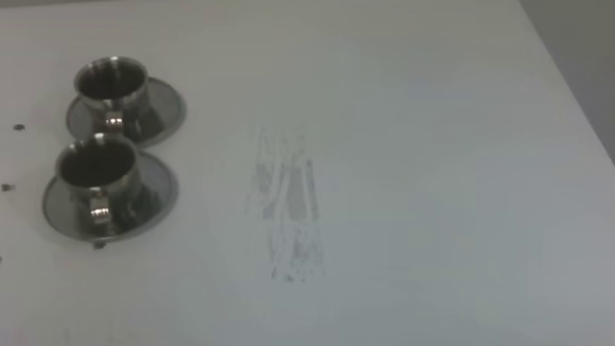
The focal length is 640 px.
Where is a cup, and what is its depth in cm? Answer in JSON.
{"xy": [111, 86], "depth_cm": 53.3}
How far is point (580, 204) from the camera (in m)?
0.495
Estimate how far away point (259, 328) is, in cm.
41.9
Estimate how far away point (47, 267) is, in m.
0.447
